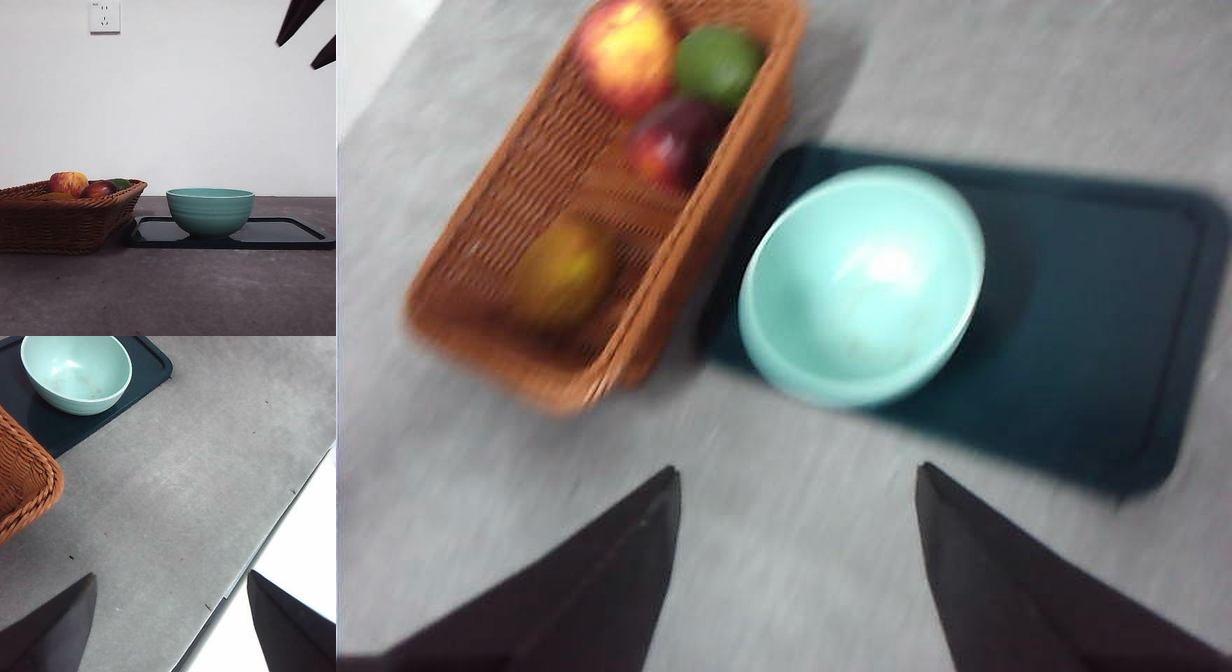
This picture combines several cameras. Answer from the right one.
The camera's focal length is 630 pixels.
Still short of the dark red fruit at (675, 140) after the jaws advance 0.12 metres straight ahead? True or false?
True.
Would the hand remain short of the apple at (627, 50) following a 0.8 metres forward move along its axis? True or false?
False.
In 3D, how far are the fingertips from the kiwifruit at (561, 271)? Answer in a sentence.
The distance separating the kiwifruit at (561, 271) from the fingertips is 0.323 metres.
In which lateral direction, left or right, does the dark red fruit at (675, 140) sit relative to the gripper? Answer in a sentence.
To reach the dark red fruit at (675, 140), the hand has to go left.
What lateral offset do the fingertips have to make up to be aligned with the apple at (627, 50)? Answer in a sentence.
Compared with the fingertips, the apple at (627, 50) sits off to the side by 0.115 metres left.
